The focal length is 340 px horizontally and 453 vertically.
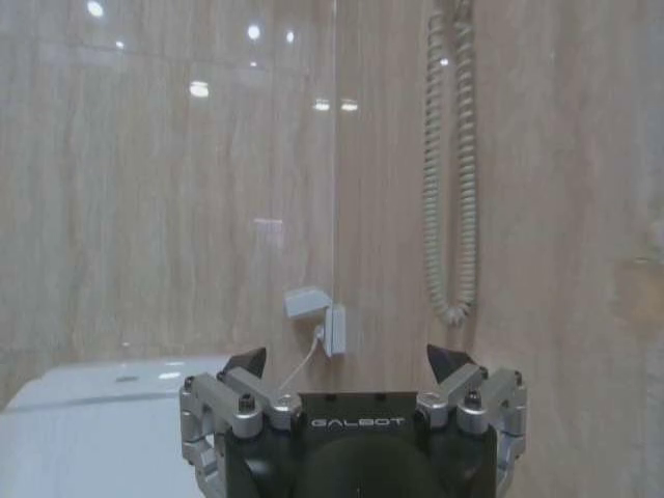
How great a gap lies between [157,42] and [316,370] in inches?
28.18

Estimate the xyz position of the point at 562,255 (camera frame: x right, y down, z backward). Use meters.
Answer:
(0.144, -0.001, -0.213)

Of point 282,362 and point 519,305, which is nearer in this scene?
point 519,305

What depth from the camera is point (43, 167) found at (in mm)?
730

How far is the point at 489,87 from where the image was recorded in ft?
0.92

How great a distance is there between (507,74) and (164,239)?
75.5cm

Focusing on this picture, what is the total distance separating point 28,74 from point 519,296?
3.258ft

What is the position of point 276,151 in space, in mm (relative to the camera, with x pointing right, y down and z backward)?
(-152, -202, -854)

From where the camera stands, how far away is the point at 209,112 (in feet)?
2.69

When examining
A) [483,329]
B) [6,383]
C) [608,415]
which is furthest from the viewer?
[6,383]

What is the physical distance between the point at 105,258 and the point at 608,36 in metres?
0.89

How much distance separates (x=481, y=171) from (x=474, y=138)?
25 millimetres

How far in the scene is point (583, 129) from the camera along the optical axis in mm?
200

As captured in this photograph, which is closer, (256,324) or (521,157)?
(521,157)

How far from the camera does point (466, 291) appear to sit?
11.79 inches

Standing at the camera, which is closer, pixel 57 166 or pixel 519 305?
pixel 519 305

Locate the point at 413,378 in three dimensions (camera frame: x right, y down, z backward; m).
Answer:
(0.094, 0.110, -0.411)

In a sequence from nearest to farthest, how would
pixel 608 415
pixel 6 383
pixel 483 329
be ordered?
pixel 608 415, pixel 483 329, pixel 6 383

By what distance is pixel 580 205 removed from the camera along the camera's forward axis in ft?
0.66

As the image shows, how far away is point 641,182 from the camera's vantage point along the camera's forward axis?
6.64 inches

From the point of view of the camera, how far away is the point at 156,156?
31.01 inches

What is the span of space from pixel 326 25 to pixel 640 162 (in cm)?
86.3

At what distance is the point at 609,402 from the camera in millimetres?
184
